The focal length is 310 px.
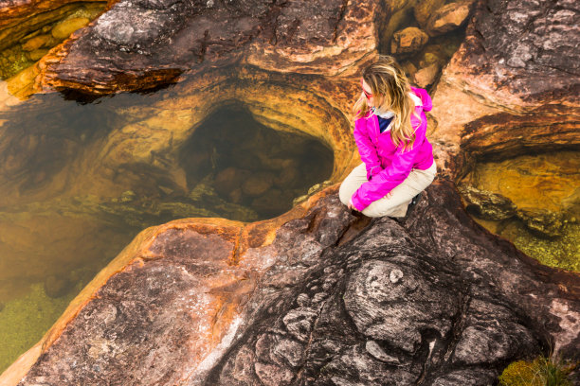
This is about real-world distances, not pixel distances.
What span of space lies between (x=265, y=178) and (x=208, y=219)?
183cm

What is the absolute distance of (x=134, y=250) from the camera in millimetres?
3109

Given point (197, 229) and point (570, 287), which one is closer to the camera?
point (570, 287)

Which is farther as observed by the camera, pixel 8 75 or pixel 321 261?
pixel 8 75

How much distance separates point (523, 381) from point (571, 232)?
2.90 meters

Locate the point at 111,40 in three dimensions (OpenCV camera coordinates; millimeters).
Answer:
(-1921, -1646, 3316)

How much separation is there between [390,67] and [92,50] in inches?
128

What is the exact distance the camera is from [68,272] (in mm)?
4527

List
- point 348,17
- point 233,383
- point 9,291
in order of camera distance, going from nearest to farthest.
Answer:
1. point 233,383
2. point 348,17
3. point 9,291

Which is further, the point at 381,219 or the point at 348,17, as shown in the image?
the point at 348,17

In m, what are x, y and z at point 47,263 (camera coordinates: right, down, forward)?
(-3.59, 1.05, 4.57)

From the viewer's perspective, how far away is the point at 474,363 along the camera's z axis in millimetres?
1729

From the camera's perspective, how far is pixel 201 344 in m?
2.32

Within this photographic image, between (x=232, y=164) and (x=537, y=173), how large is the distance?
13.6ft

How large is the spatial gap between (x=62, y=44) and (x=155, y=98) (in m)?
1.07

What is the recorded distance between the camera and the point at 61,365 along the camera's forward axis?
2307mm

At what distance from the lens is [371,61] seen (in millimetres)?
3766

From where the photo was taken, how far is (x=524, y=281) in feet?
7.30

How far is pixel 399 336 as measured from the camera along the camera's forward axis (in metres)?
1.81

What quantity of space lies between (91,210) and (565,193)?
20.2 feet

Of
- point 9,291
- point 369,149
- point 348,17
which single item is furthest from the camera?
point 9,291

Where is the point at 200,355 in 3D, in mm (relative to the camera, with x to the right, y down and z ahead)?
(-661, 1199, 2275)

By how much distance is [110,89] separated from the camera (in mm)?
3531
